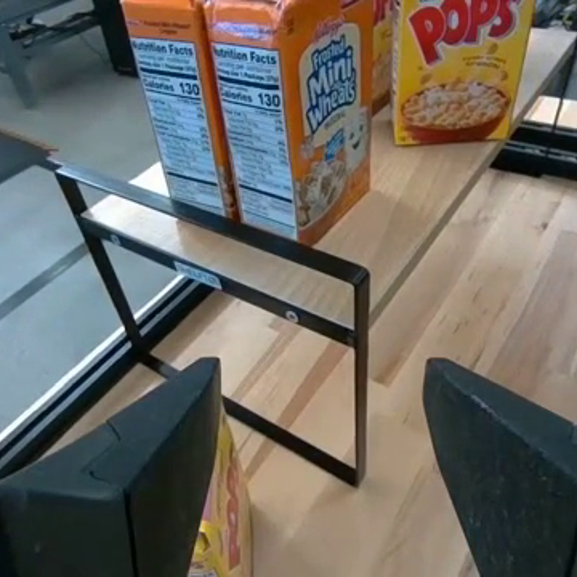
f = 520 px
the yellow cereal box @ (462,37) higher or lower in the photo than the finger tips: Higher.
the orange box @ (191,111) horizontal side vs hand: Left.
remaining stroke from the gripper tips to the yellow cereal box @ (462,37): 232 mm.
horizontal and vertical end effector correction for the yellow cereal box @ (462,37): 92 mm to the right, 92 mm up.
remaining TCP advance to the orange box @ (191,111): 163 mm.
